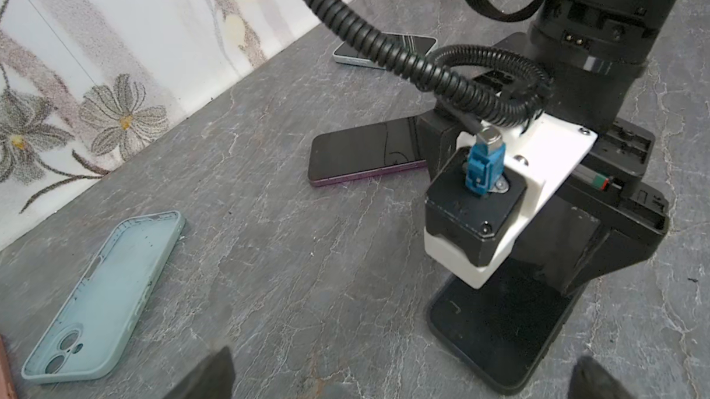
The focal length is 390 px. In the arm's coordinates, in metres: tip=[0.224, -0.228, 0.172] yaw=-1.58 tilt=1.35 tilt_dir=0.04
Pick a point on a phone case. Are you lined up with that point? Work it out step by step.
Phone case: at (78, 350)
Spot straight below the gripper: below the image
Gap right in the image ≈ -0.301 m
Gap up in the image ≈ 0.107 m
Image right, in the arm's axes = (cos(yaw), sin(yaw)) = (cos(-1.58), sin(-1.58)) = (-0.009, -1.000)
Image up, in the arm's axes = (-sin(yaw), cos(yaw)) = (1.000, -0.009)
Move = gap right × image right + gap up × image up = -0.301 × (-0.009, -1.000) + 0.107 × (1.000, -0.009) = (0.110, 0.300) m
Target = tip + move = (0.224, -0.228) + (0.110, 0.300) = (0.334, 0.072) m
Distance to move = √(0.110² + 0.300²) = 0.320 m
Lined up (within 0.02 m)? 0.320 ≥ 0.02, so no
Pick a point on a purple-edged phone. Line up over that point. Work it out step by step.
Purple-edged phone: at (377, 149)
Spot straight below the gripper: below the image
Gap right in the image ≈ -0.054 m
Gap up in the image ≈ 0.273 m
Image right, in the arm's axes = (cos(yaw), sin(yaw)) = (cos(-1.58), sin(-1.58)) = (-0.009, -1.000)
Image up, in the arm's axes = (-sin(yaw), cos(yaw)) = (1.000, -0.009)
Move = gap right × image right + gap up × image up = -0.054 × (-0.009, -1.000) + 0.273 × (1.000, -0.009) = (0.273, 0.052) m
Target = tip + move = (0.224, -0.228) + (0.273, 0.052) = (0.497, -0.176) m
Distance to move = √(0.273² + 0.052²) = 0.278 m
Lined up to begin with (within 0.02 m)? 0.278 ≥ 0.02, so no
